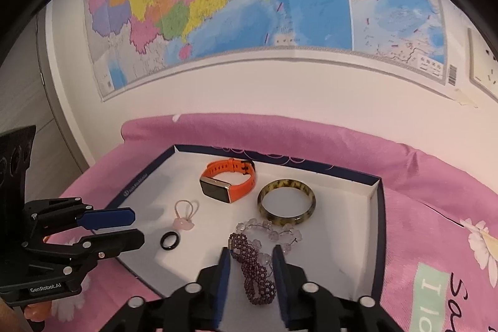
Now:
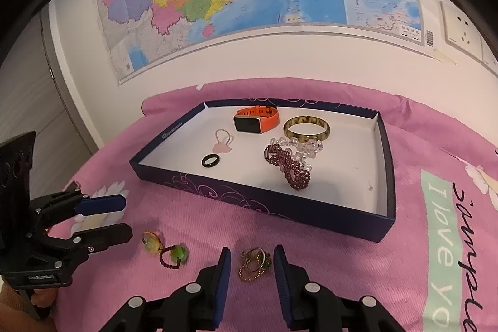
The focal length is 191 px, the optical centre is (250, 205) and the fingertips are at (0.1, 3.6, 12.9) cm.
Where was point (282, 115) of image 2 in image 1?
[260, 173]
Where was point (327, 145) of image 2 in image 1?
[308, 232]
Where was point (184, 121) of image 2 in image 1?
[150, 172]
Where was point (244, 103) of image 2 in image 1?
[217, 153]
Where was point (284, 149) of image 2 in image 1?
[250, 242]
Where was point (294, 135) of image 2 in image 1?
[268, 216]
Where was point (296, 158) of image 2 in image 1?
[263, 261]
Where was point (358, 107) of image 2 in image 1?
[355, 171]
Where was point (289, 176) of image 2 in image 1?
[251, 293]
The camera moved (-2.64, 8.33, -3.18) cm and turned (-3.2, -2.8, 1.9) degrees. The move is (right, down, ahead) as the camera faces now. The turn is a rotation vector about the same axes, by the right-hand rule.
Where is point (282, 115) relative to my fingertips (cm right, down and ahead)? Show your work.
Same point in image 1: (260, 173)
Lens distortion: too large to triangulate
Depth ~ 26.1 cm
Right of the camera ~ 4.8 cm
Down from the camera ~ -13.5 cm
Offset = (right, down, depth) - fingertips = (4.8, -13.5, 26.1) - (0.1, 3.6, 12.9) = (4.7, -17.1, 13.2) cm
Between the fingers? no
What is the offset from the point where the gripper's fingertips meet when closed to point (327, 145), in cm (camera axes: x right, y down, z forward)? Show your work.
Same point in image 1: (308, 232)
Lens distortion: too large to triangulate
Depth ~ 20.6 cm
Right of the camera ~ 9.2 cm
Down from the camera ~ -7.1 cm
Offset = (right, down, depth) - fingertips = (9.2, -7.1, 20.6) - (0.1, 3.6, 12.9) = (9.1, -10.7, 7.7) cm
Between the fingers? no
